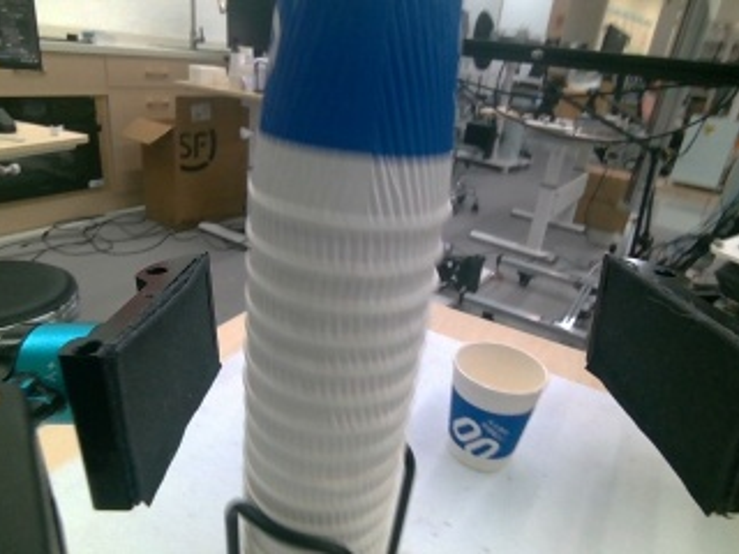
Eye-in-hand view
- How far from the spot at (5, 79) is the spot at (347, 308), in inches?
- 102.1 inches
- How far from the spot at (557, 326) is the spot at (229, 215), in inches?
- 70.2 inches
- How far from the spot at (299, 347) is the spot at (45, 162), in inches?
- 105.2 inches
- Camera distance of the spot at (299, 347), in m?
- 0.185 metres
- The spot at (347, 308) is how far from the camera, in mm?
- 174 millimetres
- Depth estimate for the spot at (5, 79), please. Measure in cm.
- 207.8 centimetres
